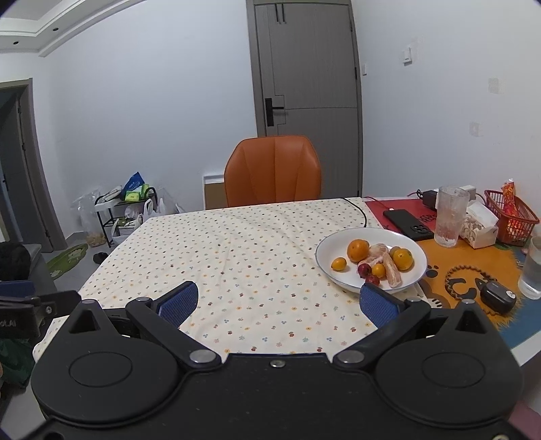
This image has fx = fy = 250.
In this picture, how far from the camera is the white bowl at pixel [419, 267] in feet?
1.3

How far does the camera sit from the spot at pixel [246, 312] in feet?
1.3

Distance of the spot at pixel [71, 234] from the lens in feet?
7.6

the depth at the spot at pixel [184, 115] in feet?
6.3

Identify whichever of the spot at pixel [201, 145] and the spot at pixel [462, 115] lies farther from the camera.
spot at pixel [201, 145]

